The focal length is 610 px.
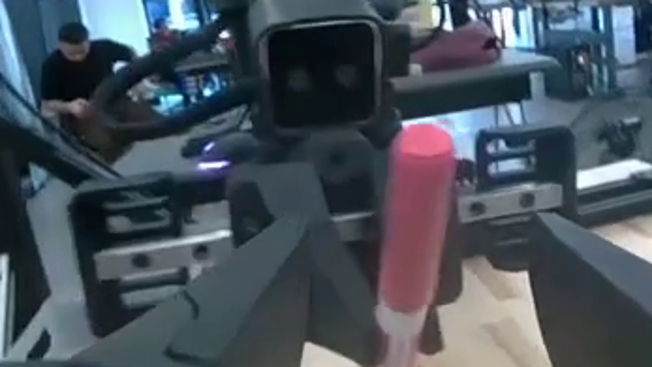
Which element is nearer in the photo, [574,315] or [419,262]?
[574,315]

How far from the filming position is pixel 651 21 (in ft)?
14.164

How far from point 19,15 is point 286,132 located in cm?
524.0

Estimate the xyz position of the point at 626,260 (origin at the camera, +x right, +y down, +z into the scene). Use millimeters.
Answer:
(42, 11, 84)

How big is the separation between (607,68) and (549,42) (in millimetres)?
581

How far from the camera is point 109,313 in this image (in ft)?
0.715

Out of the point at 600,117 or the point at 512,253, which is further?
the point at 600,117

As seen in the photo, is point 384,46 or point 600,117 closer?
point 384,46

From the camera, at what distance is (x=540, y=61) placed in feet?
3.172

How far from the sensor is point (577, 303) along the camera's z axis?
0.086m

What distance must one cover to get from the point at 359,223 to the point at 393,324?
0.087 metres

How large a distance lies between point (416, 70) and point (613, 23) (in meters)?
4.220

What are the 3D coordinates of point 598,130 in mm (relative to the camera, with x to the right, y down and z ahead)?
(1290, -248, 2782)

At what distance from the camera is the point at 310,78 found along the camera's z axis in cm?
22.8

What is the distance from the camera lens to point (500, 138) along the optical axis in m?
0.237

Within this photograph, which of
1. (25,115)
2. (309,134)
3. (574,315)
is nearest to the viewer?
(574,315)

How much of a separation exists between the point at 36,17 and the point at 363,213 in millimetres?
5238

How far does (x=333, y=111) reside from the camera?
9.29 inches

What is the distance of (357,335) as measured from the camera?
154 millimetres

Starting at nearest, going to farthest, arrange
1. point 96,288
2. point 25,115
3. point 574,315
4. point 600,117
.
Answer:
point 574,315, point 96,288, point 25,115, point 600,117

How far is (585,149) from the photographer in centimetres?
276.4

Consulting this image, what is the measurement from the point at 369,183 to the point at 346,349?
78 millimetres

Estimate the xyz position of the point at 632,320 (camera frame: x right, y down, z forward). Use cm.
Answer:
(3.7, 1.7, 7.3)
